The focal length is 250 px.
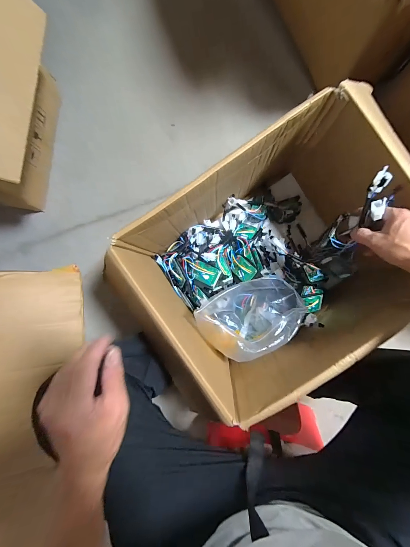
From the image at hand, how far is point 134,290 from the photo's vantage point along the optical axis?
17.63 inches

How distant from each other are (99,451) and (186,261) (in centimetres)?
50.1

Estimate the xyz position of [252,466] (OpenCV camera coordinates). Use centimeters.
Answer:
(7.4, 30.0, 39.3)

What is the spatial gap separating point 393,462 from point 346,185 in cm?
62.2

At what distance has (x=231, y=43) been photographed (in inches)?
37.89

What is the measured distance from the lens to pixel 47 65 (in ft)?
2.472

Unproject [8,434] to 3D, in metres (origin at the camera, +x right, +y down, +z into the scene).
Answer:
(-0.375, 0.306, 0.482)

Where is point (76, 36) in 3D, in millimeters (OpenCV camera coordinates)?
(-399, -739, 789)

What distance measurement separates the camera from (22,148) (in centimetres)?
57.0

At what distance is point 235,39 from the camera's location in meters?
0.957

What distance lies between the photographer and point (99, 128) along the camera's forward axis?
829 mm

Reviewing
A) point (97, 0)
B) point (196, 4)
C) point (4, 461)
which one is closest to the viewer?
point (4, 461)

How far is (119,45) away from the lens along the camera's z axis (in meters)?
0.834

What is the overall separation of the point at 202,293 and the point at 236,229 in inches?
8.43

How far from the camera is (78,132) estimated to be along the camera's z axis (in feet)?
2.665

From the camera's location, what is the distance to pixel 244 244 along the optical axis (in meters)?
0.723

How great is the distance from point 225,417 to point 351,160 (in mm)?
679

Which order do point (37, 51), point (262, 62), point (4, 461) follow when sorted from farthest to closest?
point (262, 62), point (37, 51), point (4, 461)

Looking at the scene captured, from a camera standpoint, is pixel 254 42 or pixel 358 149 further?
pixel 254 42

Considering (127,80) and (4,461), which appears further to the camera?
(127,80)

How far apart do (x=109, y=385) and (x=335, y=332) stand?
19.41 inches

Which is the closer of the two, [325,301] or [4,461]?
[4,461]

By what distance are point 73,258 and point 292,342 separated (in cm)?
66.9
